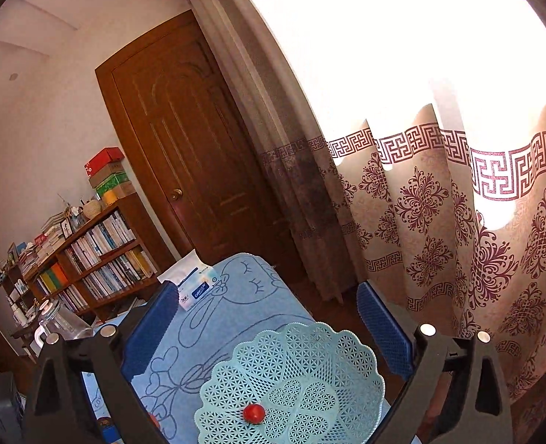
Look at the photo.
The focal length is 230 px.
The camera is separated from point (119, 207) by 43 in.
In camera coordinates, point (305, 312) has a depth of 15 in.
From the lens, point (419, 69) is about 10 in away.
